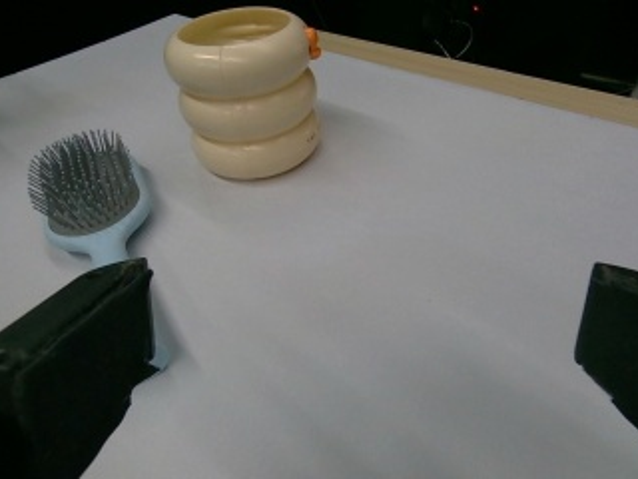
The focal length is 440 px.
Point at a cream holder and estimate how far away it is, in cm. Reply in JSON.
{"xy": [240, 52], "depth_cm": 26.8}
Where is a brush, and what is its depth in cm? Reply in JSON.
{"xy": [86, 188], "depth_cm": 29.6}
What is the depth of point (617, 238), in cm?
25.0
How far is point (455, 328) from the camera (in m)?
0.218
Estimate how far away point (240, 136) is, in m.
0.301
